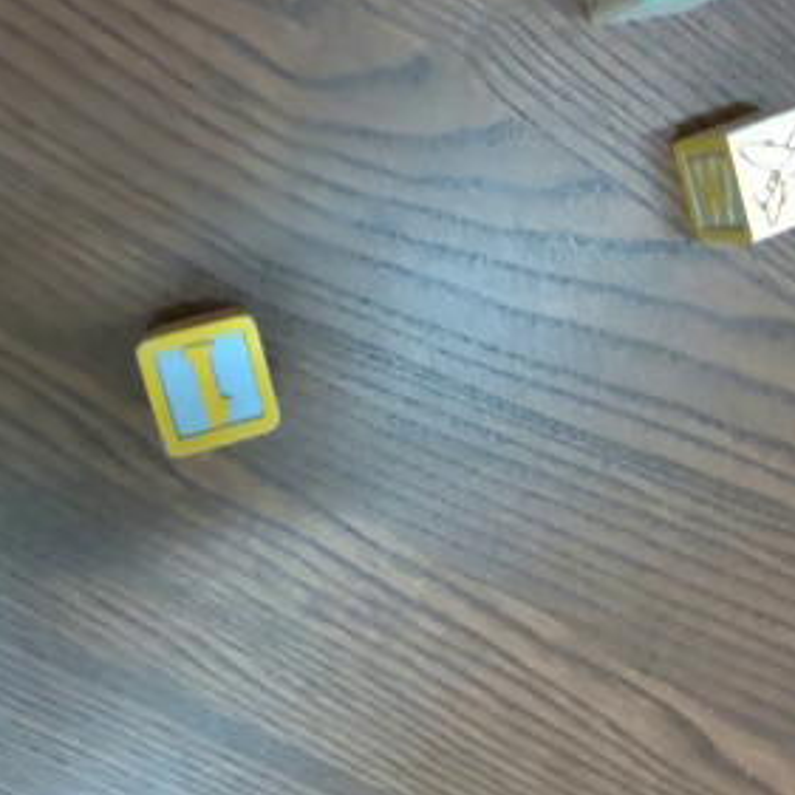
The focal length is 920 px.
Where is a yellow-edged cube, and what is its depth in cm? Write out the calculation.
Pixel: (762, 168)
Edges: (747, 117), (780, 231)
Size in the image = √((780 − 747)² + (231 − 117)²) = 119 px
True size ≈ 3.1 cm
Depth = focal length × true size / size in the image = 920 × 3.1 / 119 = 24.0 cm
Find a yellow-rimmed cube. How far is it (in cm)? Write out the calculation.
Pixel: (202, 363)
Edges: (192, 321), (224, 444)
Size in the image = √((224 − 192)² + (444 − 321)²) = 127 px
True size ≈ 3.1 cm
Depth = focal length × true size / size in the image = 920 × 3.1 / 127 = 22.5 cm
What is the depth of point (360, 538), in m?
0.272
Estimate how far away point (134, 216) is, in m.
0.246
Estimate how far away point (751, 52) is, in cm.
26.3
